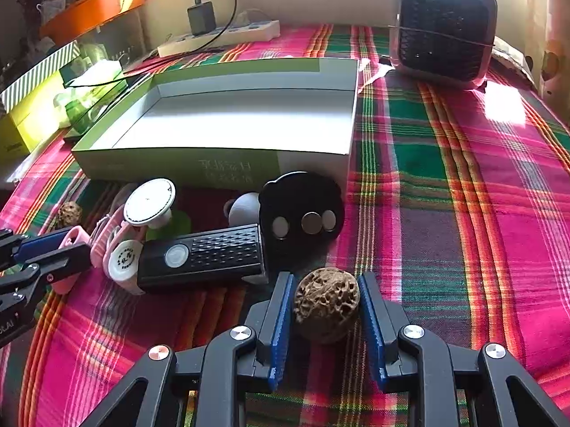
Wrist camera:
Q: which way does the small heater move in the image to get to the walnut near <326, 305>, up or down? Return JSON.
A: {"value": "down"}
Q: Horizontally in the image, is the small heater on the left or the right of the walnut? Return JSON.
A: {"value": "right"}
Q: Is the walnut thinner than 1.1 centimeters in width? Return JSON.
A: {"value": false}
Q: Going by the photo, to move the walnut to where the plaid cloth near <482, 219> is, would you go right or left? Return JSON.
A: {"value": "right"}
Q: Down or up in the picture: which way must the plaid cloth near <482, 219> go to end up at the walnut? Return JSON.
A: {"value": "down"}
